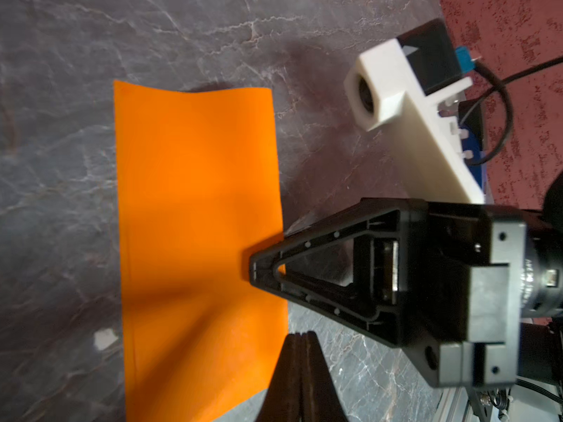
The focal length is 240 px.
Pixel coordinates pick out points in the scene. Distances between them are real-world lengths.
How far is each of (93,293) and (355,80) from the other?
15.1cm

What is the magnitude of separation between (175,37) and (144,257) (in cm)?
10.7

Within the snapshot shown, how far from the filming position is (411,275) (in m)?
0.10

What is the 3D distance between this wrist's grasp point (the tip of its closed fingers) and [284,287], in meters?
0.03

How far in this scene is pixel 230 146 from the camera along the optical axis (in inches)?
5.18

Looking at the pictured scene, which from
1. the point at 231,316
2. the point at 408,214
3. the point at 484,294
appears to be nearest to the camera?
the point at 484,294

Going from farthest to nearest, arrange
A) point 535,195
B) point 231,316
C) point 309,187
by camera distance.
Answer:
point 535,195, point 309,187, point 231,316

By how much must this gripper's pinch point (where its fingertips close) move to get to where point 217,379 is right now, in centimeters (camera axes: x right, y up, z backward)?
(-3.8, -2.5, -2.0)

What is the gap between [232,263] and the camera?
0.13 m

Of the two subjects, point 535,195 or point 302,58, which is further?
point 535,195

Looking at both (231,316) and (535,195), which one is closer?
(231,316)

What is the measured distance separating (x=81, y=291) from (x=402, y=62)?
0.16 meters

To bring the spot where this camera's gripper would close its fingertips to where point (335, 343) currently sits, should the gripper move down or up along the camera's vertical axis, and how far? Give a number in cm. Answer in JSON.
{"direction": "down", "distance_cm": 3.5}

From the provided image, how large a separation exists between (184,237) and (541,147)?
2.133 feet

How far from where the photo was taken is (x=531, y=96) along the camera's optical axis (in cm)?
41.3

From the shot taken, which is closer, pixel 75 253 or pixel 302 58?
pixel 75 253

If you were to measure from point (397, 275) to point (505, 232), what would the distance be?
0.04 m

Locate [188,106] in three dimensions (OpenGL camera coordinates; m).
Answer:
(-0.047, 0.050, -0.126)

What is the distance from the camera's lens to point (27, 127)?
0.307 feet

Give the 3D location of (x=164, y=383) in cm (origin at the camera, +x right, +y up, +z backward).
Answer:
(-4.9, -6.8, -10.4)

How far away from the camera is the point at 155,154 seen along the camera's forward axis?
0.12m

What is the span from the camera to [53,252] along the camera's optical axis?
0.303 feet

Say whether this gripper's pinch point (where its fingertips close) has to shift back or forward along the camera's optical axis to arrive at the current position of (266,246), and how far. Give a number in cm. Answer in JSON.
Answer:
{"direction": "forward", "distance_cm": 4.1}

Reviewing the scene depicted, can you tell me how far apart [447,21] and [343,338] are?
0.64 meters

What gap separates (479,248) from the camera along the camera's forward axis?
0.08 m

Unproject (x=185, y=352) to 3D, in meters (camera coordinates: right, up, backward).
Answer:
(-0.042, -0.059, -0.110)

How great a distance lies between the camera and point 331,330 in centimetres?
16.1
